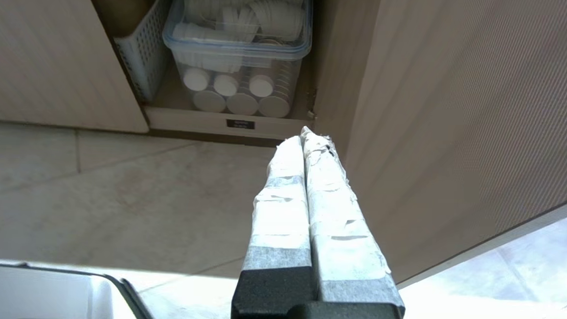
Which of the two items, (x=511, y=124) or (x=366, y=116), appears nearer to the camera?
(x=511, y=124)

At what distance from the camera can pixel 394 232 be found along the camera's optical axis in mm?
308

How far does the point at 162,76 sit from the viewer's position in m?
0.864

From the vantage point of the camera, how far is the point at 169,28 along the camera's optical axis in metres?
0.661

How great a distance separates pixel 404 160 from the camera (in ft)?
0.945

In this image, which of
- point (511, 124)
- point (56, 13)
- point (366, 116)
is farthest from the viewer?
point (56, 13)

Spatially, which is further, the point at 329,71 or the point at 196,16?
the point at 196,16

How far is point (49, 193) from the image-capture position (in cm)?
76.8

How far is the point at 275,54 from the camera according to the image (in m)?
0.638

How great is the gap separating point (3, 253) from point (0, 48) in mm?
444

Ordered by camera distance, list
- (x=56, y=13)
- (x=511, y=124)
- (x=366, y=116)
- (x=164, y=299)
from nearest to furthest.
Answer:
(x=511, y=124)
(x=366, y=116)
(x=56, y=13)
(x=164, y=299)

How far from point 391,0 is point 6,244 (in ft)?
2.958

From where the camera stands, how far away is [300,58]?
65.6 cm

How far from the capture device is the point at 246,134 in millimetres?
831

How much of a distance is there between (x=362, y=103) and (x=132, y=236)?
0.615 metres

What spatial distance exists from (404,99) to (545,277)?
0.791m

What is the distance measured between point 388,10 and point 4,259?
2.929ft

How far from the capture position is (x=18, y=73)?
66.1cm

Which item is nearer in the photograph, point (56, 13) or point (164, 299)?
point (56, 13)

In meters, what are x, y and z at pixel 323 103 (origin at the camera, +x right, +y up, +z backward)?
(0.080, 0.114, -0.644)

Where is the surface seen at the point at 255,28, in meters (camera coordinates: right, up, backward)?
(-0.066, 0.302, -0.724)

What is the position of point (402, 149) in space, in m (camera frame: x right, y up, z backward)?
(0.110, 0.009, -0.292)

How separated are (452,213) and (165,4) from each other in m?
0.822
